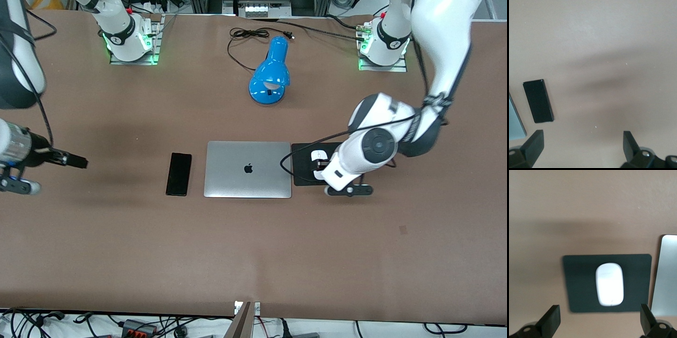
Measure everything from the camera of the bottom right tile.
How far should I advance the hand so its fingertips are level with the mouse at (609, 283) in inches? About 5.9 in.
How far laterally do the gripper fingers have to travel to be aligned with the mouse at (609, 283) in inches? 0.4 in to the right.
